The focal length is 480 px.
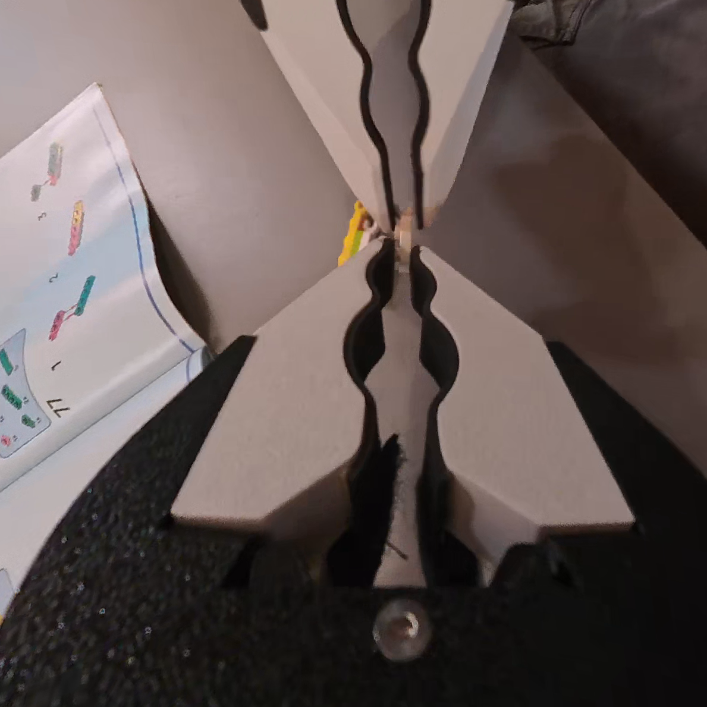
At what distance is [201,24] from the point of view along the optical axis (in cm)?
25.7

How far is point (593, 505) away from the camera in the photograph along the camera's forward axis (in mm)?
66

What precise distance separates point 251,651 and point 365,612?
0.012 meters

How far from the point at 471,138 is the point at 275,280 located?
101 mm

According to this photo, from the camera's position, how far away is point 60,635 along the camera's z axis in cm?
6.0

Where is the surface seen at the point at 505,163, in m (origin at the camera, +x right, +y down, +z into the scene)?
(0.060, -0.075, 0.175)

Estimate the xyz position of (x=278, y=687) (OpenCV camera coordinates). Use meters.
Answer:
(-0.007, 0.031, 0.051)

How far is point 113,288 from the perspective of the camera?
0.724 ft

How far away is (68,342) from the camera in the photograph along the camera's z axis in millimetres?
222

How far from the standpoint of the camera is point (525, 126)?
0.175 meters

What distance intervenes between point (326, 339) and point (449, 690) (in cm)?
6.0

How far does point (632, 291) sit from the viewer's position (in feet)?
0.494

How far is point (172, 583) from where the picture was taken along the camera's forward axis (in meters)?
0.063

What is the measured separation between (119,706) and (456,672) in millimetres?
32

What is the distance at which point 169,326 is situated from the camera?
20.9 cm

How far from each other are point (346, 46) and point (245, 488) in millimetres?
105

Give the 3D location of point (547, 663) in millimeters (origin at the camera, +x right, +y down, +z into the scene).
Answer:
(20, 30, 50)
